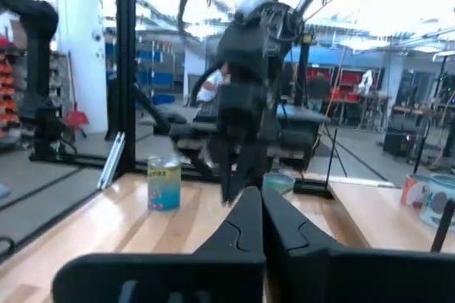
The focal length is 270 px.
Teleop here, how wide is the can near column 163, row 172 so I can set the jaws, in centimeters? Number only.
6.6
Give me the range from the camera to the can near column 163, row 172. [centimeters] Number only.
53.9
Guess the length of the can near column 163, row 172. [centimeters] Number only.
11.0
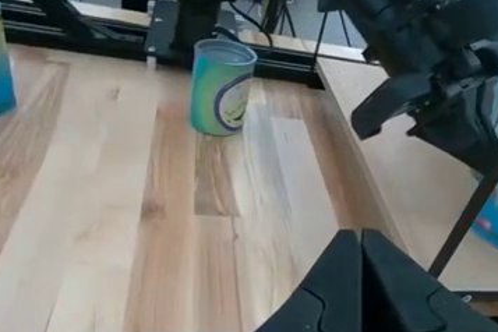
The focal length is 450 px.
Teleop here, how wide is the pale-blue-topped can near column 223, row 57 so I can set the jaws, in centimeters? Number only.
5.6
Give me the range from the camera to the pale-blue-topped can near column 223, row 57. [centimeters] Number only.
46.9
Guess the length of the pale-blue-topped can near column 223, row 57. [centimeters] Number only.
10.3
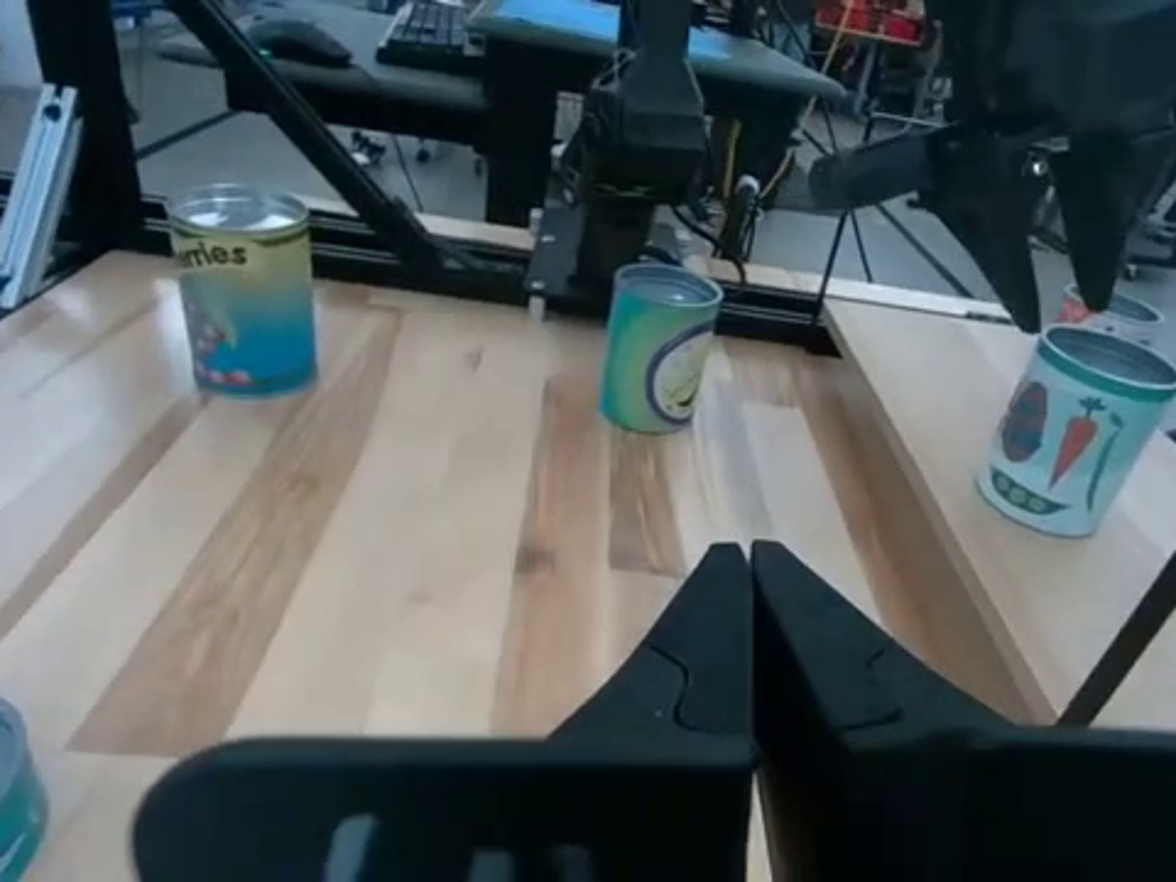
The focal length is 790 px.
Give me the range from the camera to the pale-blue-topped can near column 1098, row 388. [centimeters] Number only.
34.6
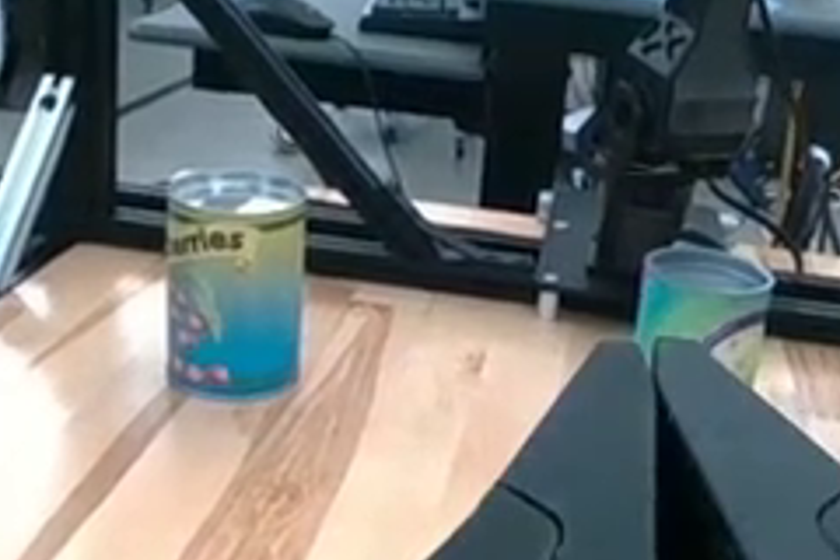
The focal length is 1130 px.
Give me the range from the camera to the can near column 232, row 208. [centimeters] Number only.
54.5
